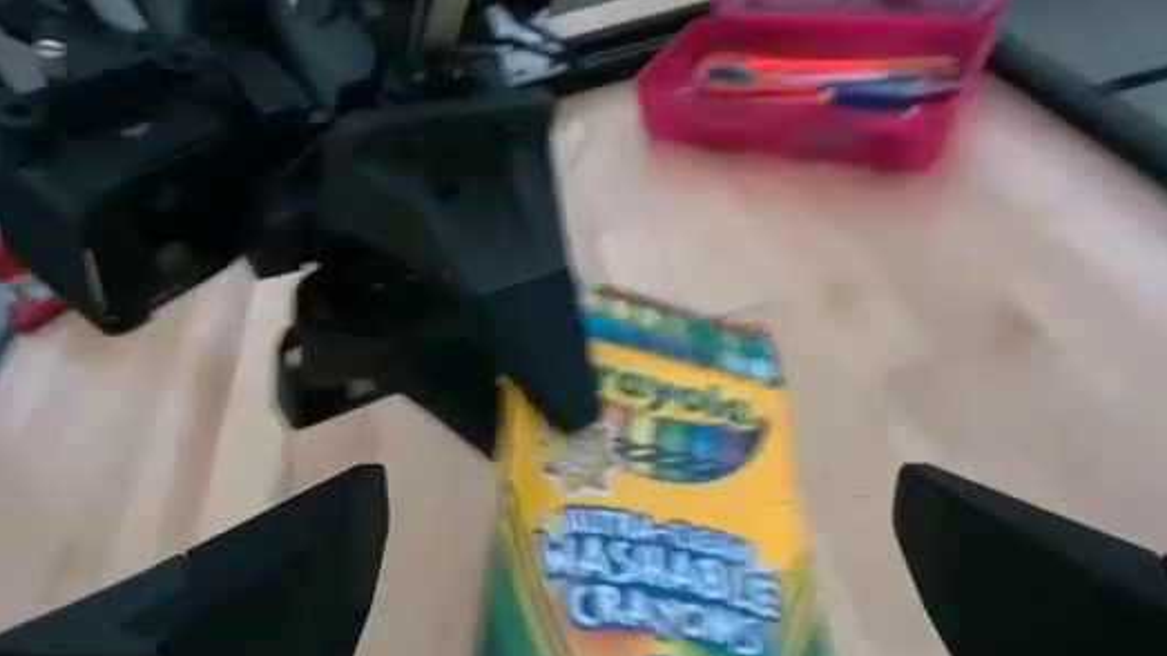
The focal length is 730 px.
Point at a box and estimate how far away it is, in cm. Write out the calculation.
Pixel: (657, 523)
Edge pixels: (498, 525), (802, 525)
Apparent size = 802 - 498 = 304 px
Real size: about 6.4 cm
Distance = focal length * real size / apparent size = 730 * 6.4 / 304 = 15.4 cm
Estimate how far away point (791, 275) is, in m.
0.400
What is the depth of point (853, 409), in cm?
33.0
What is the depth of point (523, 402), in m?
0.158
